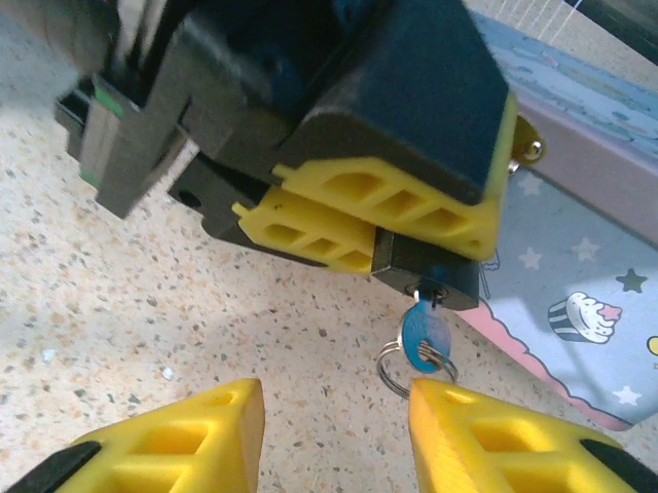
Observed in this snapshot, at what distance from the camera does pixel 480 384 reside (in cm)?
17.6

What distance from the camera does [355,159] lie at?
0.067m

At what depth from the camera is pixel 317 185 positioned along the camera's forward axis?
0.247 feet

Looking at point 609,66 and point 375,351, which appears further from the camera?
point 609,66

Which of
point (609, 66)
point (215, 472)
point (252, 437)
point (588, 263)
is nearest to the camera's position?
point (215, 472)

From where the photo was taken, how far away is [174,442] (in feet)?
0.242

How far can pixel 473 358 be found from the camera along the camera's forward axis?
18.2 cm

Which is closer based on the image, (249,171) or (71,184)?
(249,171)

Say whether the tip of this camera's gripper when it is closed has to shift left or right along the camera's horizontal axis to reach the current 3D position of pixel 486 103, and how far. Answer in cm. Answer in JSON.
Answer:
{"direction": "right", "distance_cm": 3.0}

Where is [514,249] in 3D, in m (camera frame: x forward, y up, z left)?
(0.133, 0.001, -0.061)

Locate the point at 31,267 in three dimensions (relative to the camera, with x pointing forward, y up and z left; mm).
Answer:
(156, -7, 117)

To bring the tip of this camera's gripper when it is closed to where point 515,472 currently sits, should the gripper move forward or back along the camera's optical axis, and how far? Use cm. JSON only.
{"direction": "back", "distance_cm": 3.4}

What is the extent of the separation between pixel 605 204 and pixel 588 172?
0.011 metres

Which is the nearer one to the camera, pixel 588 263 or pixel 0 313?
pixel 588 263

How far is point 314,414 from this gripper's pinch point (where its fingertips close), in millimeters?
66

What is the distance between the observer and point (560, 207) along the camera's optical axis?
121 mm

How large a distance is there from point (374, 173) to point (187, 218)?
0.138 meters

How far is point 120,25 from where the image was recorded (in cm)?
6.3

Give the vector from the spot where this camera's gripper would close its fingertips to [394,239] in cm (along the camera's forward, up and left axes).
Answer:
(0.1, 3.7, -1.4)

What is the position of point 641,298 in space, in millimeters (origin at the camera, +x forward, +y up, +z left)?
(115, -14, -90)

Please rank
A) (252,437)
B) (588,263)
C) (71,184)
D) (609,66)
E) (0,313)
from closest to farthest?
(252,437) < (588,263) < (0,313) < (71,184) < (609,66)

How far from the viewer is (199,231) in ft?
0.604

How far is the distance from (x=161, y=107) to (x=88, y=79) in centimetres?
2.5

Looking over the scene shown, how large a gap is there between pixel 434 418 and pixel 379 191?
0.043 metres

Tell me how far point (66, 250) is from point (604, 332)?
0.653 ft

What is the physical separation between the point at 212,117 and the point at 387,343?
136mm

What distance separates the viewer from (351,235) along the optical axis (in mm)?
98
